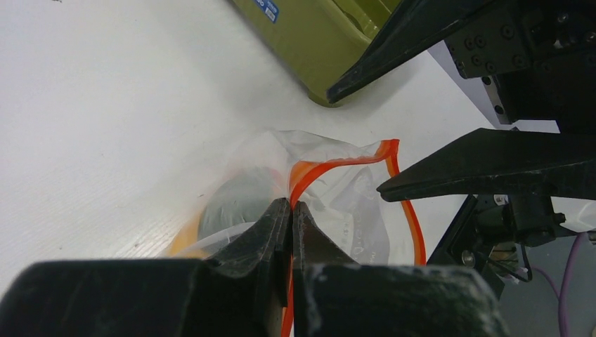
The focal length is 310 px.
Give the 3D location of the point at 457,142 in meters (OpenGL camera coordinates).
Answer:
(0.093, 0.018, -0.183)

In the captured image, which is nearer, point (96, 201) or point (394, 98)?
point (96, 201)

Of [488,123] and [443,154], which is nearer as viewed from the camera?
[443,154]

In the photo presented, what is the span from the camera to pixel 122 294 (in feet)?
0.104

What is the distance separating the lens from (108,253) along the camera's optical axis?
328 millimetres

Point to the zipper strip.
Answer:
(337, 163)

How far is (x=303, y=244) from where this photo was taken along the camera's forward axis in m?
0.091

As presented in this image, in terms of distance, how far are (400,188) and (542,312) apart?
59.1 cm

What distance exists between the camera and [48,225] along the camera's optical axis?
31.6 cm

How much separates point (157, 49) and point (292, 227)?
42.1cm

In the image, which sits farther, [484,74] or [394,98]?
[394,98]

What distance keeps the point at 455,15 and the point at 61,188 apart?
1.300ft

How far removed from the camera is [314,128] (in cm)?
49.3

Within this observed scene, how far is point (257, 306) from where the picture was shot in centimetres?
5.7

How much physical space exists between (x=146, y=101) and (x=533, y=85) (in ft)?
1.347

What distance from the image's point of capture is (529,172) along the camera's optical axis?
5.33 inches

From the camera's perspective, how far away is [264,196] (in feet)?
1.292

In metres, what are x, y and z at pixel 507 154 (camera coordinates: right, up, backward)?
(0.100, 0.009, -0.148)
